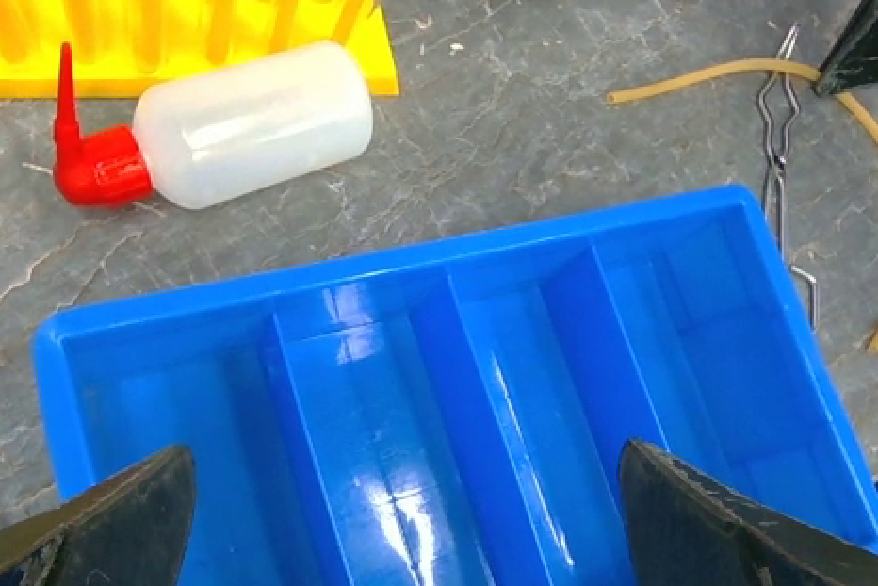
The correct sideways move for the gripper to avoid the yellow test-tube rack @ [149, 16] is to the right.
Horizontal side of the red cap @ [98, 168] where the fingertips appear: right
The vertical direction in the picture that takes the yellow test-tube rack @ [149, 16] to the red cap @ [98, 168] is down.
